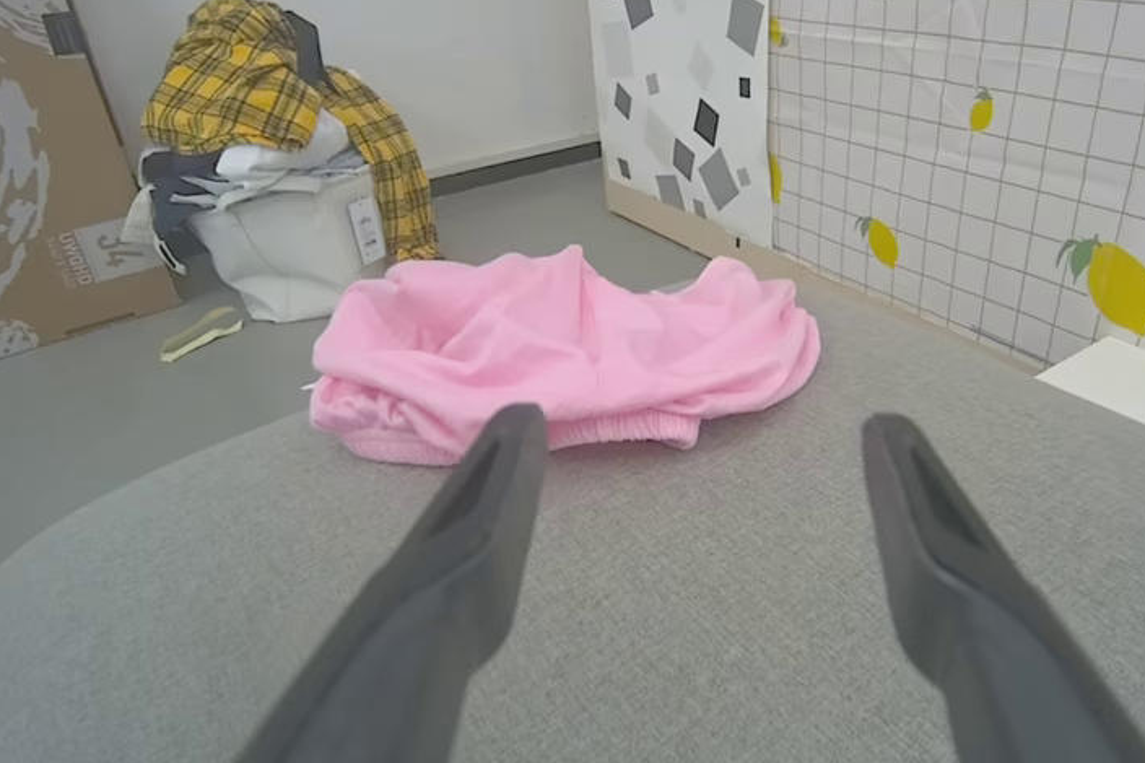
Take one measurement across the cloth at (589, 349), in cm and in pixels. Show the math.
True span ≈ 25.5 cm
Endpoints: (316, 368), (817, 334)
Apparent span = √((817 - 316)² + (368 - 334)²) = 502 px
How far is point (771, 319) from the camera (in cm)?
43.5
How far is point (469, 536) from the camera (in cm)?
8.8
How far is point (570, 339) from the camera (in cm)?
37.9
